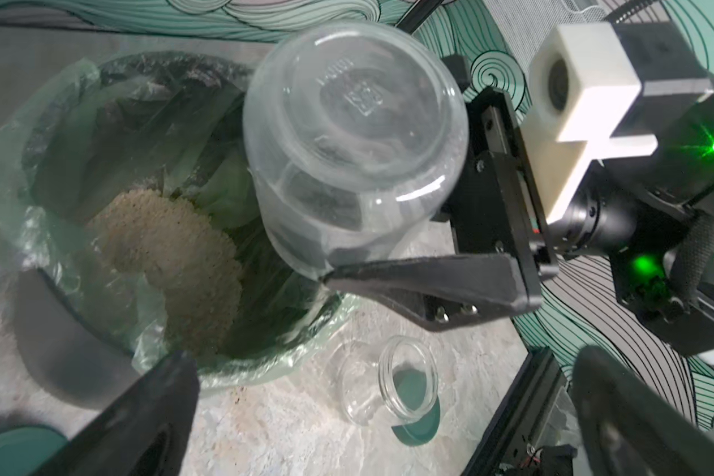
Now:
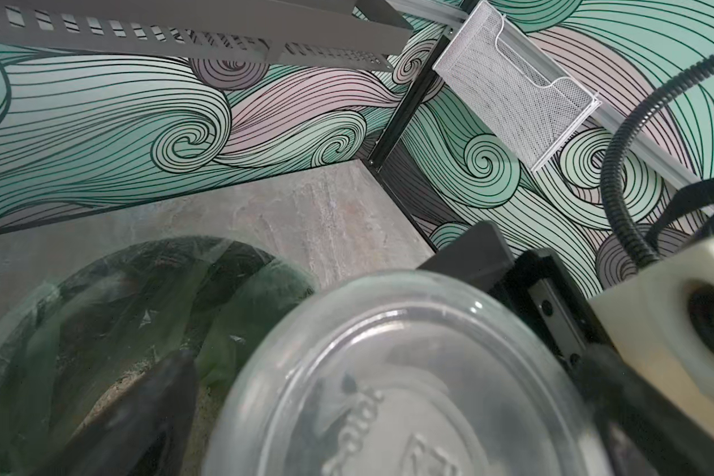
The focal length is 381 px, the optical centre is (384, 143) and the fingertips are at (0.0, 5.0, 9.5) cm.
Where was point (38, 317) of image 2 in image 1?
[80, 91]
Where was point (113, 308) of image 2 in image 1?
[145, 108]
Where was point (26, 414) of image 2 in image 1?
[65, 182]
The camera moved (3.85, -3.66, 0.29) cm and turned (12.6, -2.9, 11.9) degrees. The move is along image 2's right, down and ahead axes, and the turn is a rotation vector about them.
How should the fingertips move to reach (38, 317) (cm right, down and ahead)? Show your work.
Match in image 1: (80, 91)
Lens distortion: small, but non-square pixels can throw off triangulation
Depth: about 20.7 cm
Right of the camera: about -18.9 cm
Down from the camera: about 8.9 cm
Offset = (right, down, depth) - fingertips = (-18.9, 8.9, 20.7) - (0.0, 5.0, 9.5) = (-18.9, 3.9, 11.2) cm
Between the fingers? no
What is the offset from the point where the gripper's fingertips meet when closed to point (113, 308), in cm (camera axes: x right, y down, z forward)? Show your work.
Match in image 1: (145, 108)
Lens distortion: small, but non-square pixels can throw off triangulation
Depth: about 25.1 cm
Right of the camera: about -17.9 cm
Down from the camera: about 10.1 cm
Offset = (right, down, depth) - fingertips = (-17.9, 10.1, 25.1) - (0.0, 5.0, 9.5) = (-17.9, 5.1, 15.6) cm
Between the fingers? no
